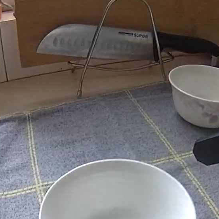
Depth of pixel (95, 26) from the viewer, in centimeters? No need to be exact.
41 cm
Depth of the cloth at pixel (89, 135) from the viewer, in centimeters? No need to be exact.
35 cm
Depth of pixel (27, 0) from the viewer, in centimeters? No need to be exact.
39 cm
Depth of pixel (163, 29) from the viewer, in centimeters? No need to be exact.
46 cm
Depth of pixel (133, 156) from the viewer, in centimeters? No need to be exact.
32 cm
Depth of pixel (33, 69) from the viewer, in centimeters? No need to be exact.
51 cm
